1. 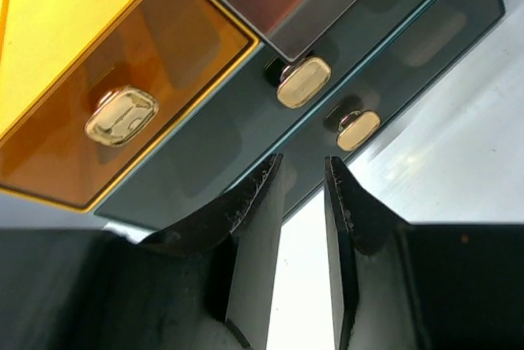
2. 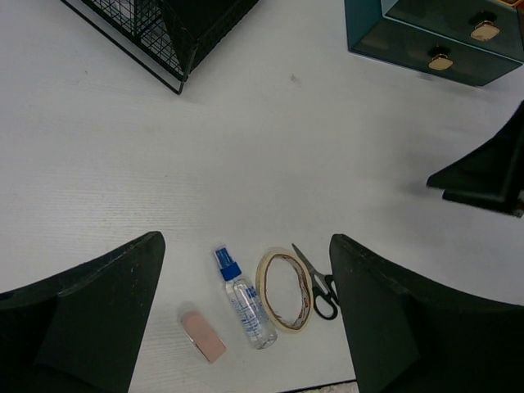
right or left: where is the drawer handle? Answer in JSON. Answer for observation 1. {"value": "left"}
